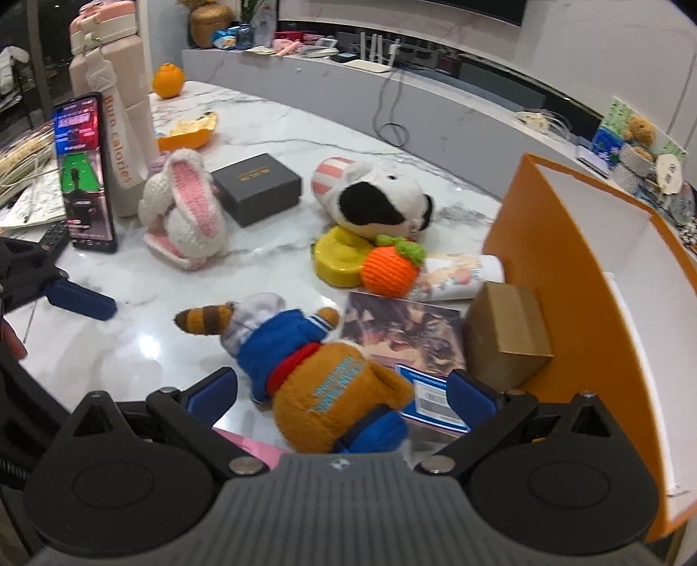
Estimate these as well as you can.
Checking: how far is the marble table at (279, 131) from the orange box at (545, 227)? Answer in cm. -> 42 centimeters.
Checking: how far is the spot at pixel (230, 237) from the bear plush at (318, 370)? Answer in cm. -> 19 centimeters.
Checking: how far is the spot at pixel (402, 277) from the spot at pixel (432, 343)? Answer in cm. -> 5 centimeters.
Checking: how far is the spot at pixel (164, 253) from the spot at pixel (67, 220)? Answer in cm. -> 14 centimeters.
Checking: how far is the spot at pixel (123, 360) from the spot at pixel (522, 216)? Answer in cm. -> 34 centimeters.
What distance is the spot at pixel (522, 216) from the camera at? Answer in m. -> 0.23 meters.
